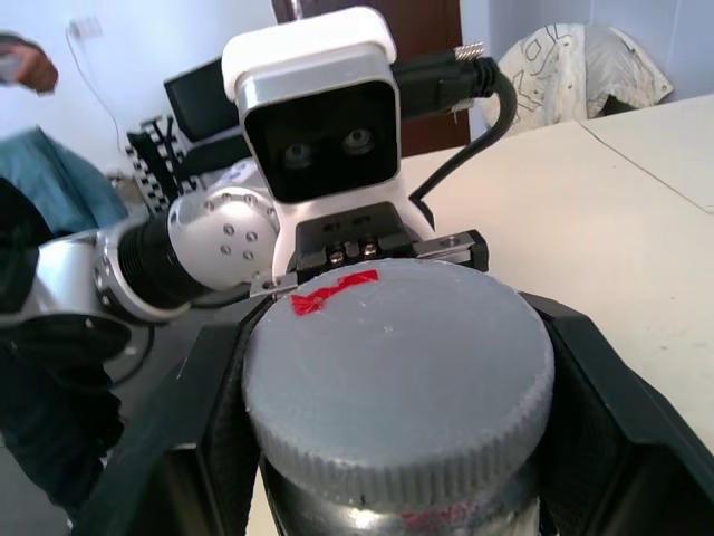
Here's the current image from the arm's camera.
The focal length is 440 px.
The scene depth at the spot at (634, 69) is 101 cm.
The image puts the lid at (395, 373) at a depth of 7 cm.
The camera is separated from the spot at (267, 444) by 6 cm.
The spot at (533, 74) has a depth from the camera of 128 cm.
